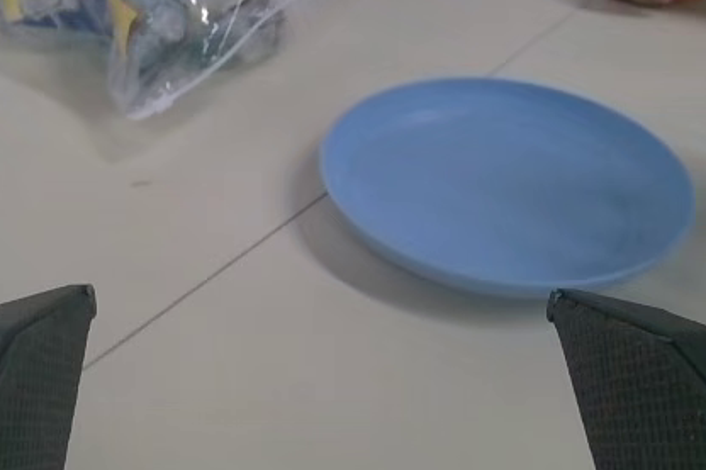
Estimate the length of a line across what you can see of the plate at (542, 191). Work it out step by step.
Physical size ≈ 18.4 cm
Edge pixels: (319, 169), (694, 206)
Size in pixels = sqrt((694 - 319)^2 + (206 - 169)^2) = 377 px
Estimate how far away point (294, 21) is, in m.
0.570
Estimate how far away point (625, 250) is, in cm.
31.8
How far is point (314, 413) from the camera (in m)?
0.267
